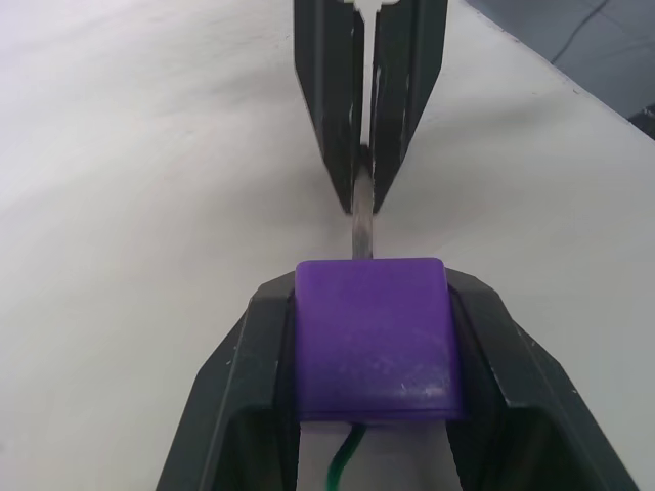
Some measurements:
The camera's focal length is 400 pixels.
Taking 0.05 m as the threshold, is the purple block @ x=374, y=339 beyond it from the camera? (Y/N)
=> Y.
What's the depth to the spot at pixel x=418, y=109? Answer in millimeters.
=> 96 mm or so.
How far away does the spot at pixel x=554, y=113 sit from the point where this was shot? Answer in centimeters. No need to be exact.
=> 13 cm or so.
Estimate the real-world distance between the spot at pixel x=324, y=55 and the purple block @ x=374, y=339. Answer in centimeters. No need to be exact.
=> About 6 cm, straight-line.
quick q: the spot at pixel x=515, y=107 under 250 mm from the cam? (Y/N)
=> Y.
